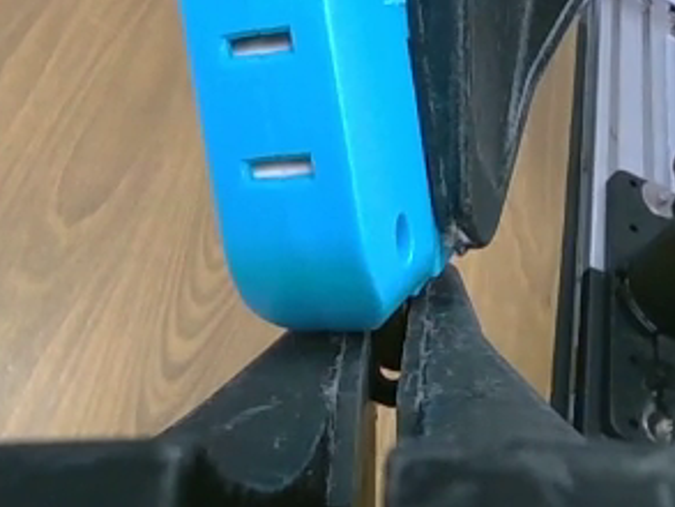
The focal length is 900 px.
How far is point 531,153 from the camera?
581 millimetres

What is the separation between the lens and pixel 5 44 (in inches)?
18.43

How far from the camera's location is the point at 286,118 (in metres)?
0.09

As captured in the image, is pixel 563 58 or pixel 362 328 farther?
pixel 563 58

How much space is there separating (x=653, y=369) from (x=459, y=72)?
428mm

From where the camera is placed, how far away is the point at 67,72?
474 mm

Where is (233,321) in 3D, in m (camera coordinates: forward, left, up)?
(0.432, 0.047, -0.031)

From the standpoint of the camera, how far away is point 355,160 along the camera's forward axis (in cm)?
9.1

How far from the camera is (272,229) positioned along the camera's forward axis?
95 mm

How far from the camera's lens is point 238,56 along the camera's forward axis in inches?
3.57

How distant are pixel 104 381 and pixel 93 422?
0.062 ft

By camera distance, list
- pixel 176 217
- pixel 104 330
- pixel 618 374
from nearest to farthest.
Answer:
1. pixel 104 330
2. pixel 176 217
3. pixel 618 374

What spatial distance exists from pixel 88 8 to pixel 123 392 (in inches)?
8.96

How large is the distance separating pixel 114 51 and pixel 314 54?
0.43 meters

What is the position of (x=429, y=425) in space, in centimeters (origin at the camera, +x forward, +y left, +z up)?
(8.1, -0.8, -1.5)

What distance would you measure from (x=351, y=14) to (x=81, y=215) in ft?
1.18

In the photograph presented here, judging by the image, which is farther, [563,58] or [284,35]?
[563,58]

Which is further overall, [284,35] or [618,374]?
[618,374]

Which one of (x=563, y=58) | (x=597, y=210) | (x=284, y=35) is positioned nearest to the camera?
(x=284, y=35)

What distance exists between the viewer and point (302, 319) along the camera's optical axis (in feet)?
0.33

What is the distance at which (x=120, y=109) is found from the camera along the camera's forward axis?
47.4cm

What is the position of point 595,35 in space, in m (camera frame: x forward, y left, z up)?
(0.680, -0.202, 0.171)

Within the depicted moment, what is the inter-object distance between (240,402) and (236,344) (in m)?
0.34
